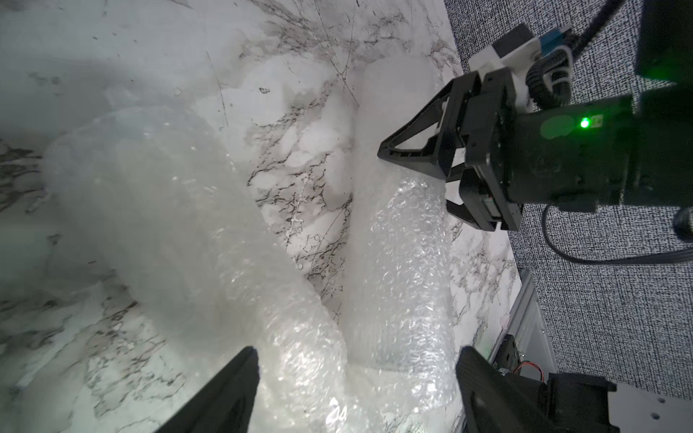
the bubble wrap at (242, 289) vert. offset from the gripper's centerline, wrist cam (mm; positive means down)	-9
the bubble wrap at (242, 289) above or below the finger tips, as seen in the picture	above
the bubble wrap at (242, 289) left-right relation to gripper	left
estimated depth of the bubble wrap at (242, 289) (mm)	115
